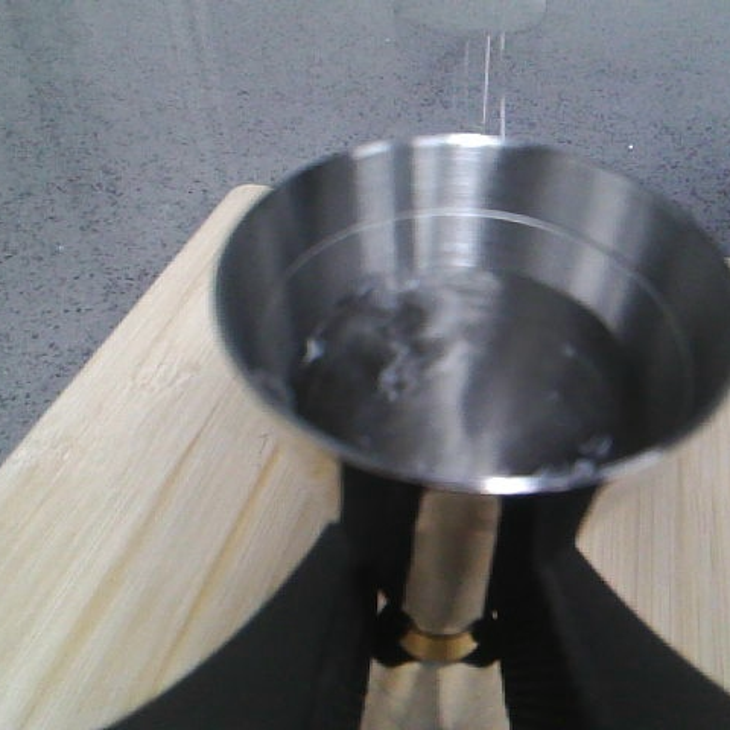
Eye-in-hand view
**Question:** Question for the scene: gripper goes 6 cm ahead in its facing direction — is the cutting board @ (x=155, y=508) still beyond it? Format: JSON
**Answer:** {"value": true}

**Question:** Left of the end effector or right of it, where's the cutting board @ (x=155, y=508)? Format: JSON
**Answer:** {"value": "left"}

